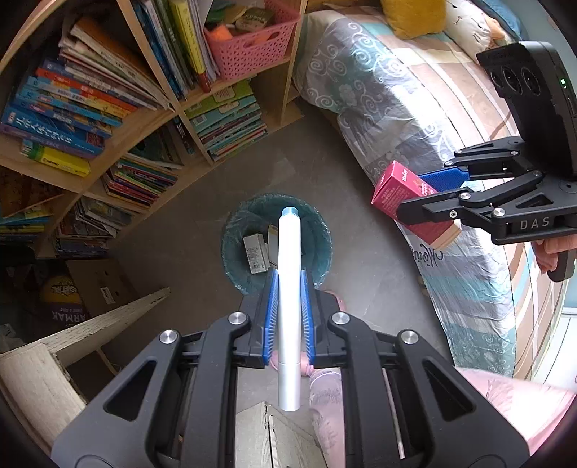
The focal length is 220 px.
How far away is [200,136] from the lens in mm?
530

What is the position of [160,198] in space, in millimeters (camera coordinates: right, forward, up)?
(-453, 685, 98)

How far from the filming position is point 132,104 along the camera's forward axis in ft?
1.08

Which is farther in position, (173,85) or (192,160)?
(192,160)

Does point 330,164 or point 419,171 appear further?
point 330,164

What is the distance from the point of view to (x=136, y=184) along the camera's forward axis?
52.6 centimetres

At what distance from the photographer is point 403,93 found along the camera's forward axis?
14.27 inches

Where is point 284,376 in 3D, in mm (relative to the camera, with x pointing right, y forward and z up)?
(-3, 101, -82)

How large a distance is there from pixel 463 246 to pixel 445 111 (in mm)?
325

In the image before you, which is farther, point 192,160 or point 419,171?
point 192,160

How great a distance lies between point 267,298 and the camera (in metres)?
0.09

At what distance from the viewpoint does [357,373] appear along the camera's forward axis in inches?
1.98

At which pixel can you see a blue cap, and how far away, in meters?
(290, 211), 0.140 meters

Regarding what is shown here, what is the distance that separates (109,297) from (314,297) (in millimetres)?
706

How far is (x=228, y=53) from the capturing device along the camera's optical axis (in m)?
0.30

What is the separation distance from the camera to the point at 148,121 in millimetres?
354

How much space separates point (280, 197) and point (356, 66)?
1.183 feet

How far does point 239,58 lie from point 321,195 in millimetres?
532
